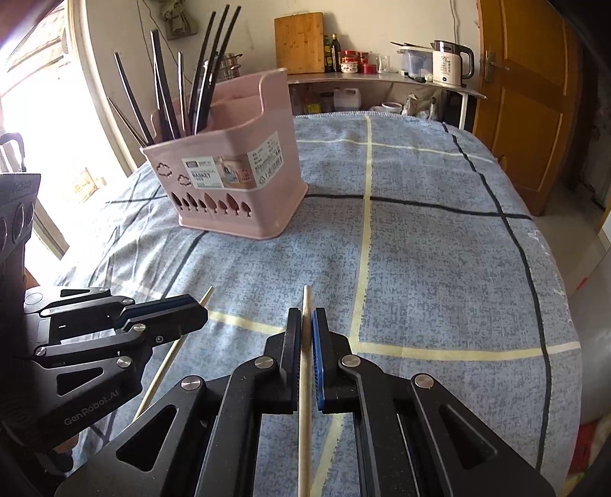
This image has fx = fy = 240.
| the point at (149,166) / the point at (401,199) distance (cm) | 53.6 |
| the point at (331,101) depth (from camera) (cm) | 120.4 |
| far object the point at (401,199) vs the point at (450,384) | point at (401,199) |
